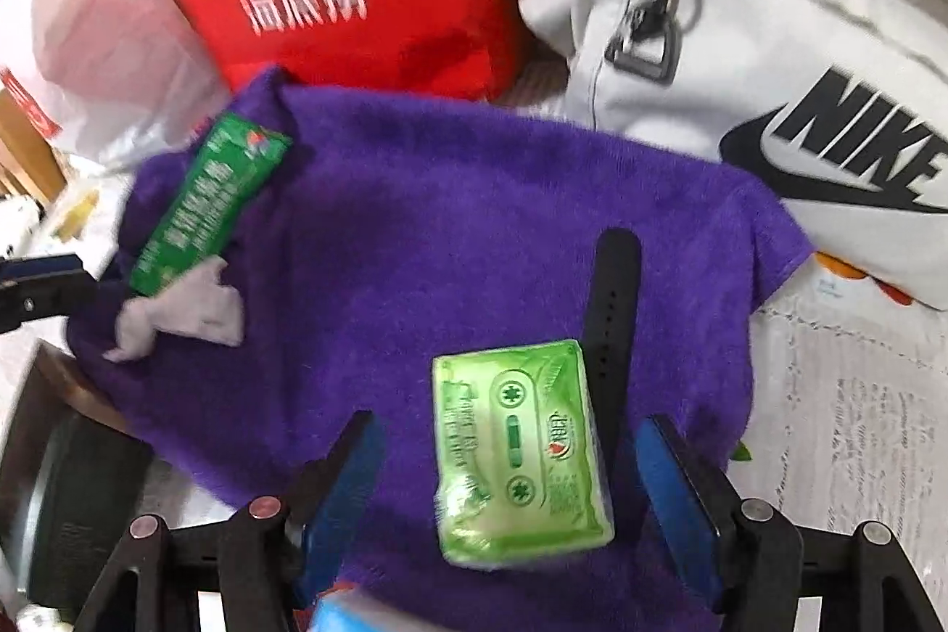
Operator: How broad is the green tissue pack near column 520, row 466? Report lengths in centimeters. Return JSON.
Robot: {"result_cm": 5.3}
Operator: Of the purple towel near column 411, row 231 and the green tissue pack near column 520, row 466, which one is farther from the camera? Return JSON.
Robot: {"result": "purple towel"}
